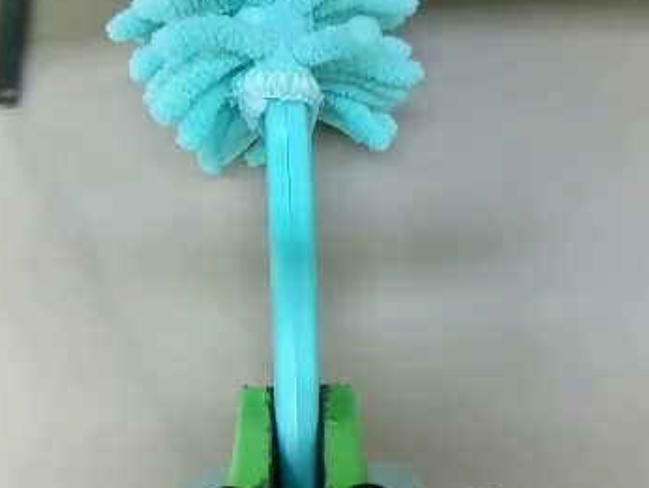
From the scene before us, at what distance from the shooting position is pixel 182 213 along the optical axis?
214mm

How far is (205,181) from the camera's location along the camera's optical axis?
21.3 centimetres

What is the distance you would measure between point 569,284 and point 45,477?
185mm

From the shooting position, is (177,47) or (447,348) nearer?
(177,47)

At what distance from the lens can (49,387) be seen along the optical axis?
8.67 inches

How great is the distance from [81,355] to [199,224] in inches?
2.41

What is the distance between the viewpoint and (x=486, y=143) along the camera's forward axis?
0.20 metres

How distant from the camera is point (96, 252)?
0.719 ft

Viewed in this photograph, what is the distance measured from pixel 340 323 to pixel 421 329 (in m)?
0.02

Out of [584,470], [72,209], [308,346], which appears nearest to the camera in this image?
[308,346]

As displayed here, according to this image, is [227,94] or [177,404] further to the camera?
[177,404]

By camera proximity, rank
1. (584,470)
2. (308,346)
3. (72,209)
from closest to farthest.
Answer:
(308,346), (584,470), (72,209)

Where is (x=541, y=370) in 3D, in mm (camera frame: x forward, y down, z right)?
(192, 37, 64)

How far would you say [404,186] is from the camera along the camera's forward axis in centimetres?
20.2

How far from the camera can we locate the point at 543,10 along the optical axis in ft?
0.65

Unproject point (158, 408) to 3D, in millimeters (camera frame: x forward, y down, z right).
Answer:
(213, 53, -53)

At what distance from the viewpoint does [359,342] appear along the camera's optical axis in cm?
20.2

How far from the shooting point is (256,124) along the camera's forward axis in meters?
0.16

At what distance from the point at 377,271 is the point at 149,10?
99mm

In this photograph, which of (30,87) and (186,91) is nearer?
(186,91)

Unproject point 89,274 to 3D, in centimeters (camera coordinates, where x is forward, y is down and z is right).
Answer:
(21.9, 1.1, -7.8)

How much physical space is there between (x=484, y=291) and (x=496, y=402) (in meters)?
0.03

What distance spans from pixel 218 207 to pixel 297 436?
9.7cm
